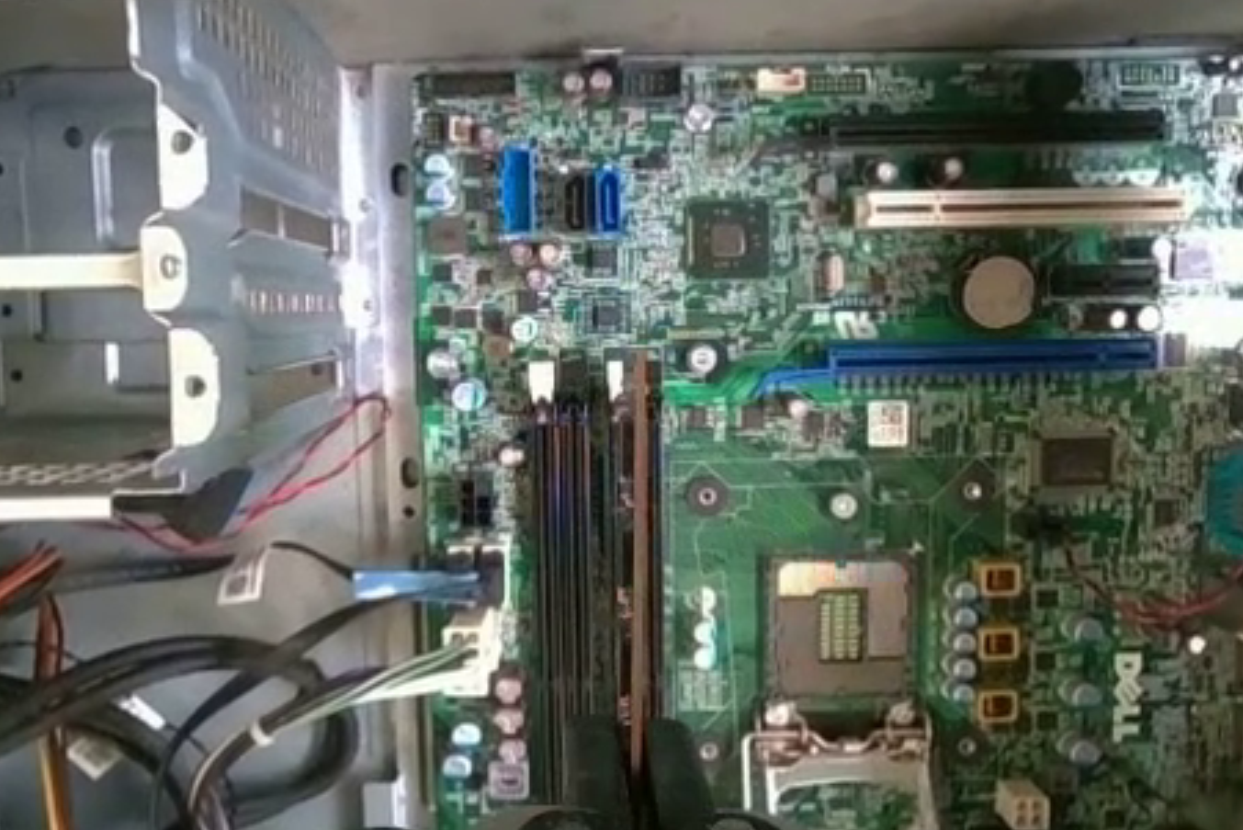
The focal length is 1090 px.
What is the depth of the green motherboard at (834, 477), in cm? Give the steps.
Real size ≈ 22.3 cm
Edges: (428, 477), (1205, 477)
Size in the image = 1205 - 428 = 777 px
Distance = focal length · real size / size in the image = 1090 · 22.3 / 777 = 31.3 cm
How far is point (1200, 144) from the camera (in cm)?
30.0
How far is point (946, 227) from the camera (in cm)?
30.1
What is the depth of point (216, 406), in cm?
16.6
